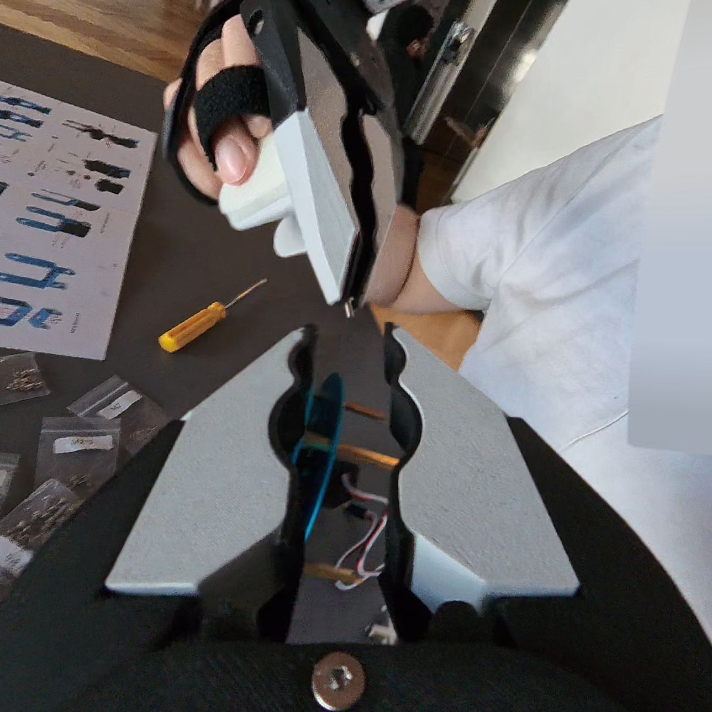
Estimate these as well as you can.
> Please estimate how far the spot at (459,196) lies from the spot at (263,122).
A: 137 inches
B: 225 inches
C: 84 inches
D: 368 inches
A
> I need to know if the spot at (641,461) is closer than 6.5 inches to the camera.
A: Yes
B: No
B
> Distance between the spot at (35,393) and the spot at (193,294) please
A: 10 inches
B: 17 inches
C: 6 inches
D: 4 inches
C
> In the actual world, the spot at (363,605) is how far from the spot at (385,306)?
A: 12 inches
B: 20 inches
A
